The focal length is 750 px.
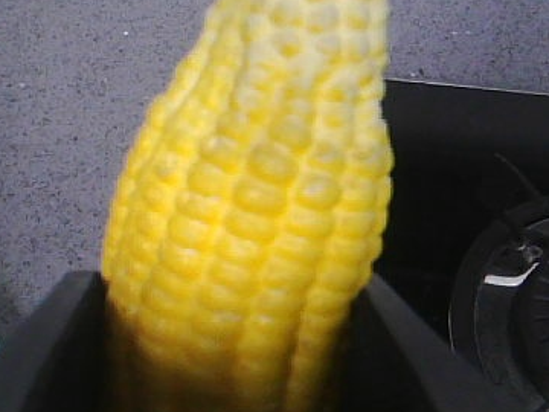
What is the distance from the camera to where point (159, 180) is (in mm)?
106

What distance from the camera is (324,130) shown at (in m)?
0.101

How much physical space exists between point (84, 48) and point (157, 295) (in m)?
0.478

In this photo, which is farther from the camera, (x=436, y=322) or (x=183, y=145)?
(x=436, y=322)

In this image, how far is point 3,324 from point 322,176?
1.287 ft

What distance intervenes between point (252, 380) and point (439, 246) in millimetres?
375

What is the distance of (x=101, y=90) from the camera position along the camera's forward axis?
0.529 m

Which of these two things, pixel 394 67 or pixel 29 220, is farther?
pixel 394 67

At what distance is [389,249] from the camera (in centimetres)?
46.6

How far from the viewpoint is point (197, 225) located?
0.102 metres

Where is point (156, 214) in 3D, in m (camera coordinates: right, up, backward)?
(-0.016, -0.001, -0.106)

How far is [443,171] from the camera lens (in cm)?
49.1

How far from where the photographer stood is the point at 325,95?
100mm

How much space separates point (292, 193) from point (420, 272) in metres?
0.369

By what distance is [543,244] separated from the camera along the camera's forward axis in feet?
1.476

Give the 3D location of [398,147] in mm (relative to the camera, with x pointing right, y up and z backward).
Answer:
(81, 39, -500)

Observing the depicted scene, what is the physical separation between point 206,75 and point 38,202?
0.410 m

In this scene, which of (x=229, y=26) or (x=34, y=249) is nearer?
(x=229, y=26)

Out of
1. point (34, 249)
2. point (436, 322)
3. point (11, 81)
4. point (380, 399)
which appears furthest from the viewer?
point (11, 81)

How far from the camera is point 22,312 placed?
0.453 meters

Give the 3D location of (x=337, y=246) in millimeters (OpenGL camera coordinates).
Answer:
(9, -5, -106)

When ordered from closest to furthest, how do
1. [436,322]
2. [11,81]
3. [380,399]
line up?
[380,399] → [436,322] → [11,81]

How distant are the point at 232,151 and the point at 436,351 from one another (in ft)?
0.117
